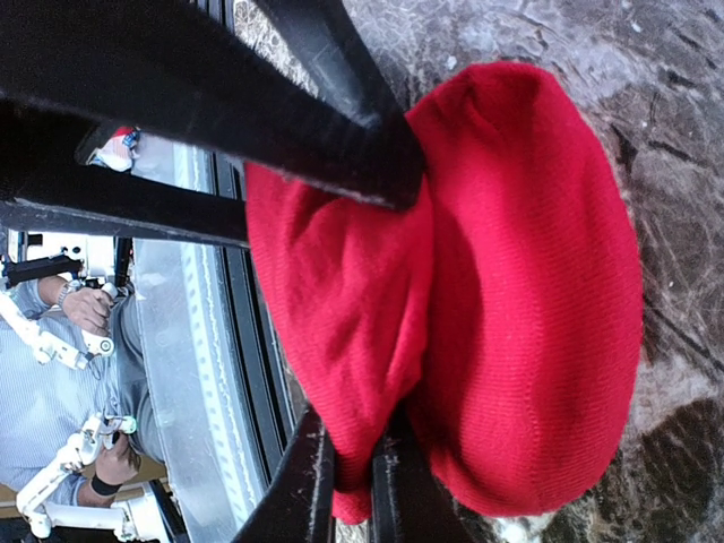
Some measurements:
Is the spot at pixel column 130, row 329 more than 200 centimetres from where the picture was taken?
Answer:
no
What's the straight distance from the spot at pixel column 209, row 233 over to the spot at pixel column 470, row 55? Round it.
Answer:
6 centimetres
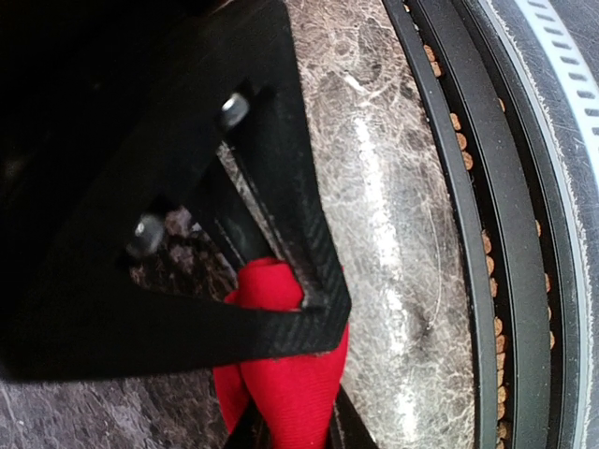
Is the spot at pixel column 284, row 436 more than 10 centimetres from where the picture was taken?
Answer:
no
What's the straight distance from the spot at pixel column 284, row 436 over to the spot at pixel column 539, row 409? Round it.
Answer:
11 centimetres
